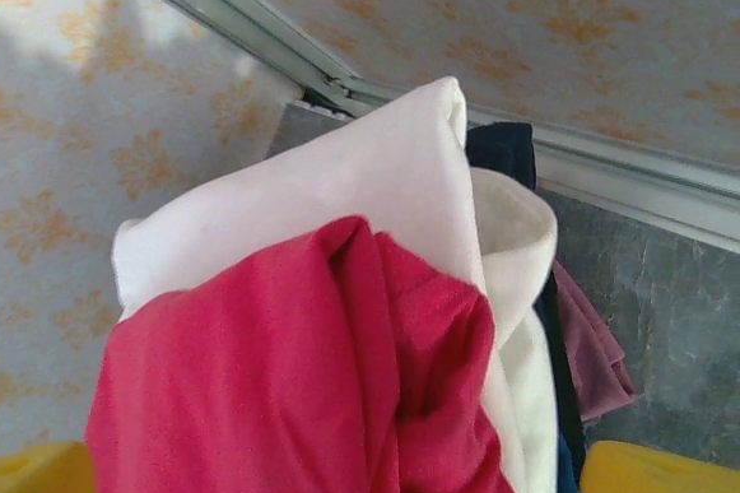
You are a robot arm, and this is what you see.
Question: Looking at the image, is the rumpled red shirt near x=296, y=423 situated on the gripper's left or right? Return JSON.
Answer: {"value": "left"}

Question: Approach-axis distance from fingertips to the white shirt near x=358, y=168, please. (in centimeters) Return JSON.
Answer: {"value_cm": 12.0}

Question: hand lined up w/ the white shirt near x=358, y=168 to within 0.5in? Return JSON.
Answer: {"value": false}

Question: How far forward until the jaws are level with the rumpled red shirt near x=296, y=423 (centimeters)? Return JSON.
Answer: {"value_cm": 2.5}

